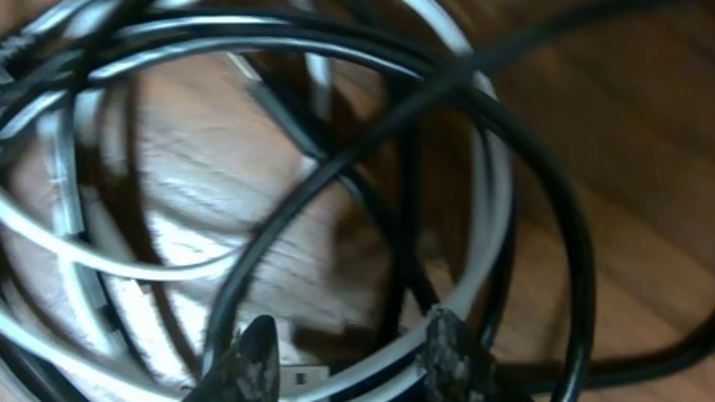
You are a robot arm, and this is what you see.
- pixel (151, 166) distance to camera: 4.6 inches.
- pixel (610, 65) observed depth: 4.3 inches.
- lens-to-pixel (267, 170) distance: 4.6 inches.
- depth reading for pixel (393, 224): 4.6 inches.
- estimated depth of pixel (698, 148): 4.5 inches.
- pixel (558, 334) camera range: 4.9 inches.
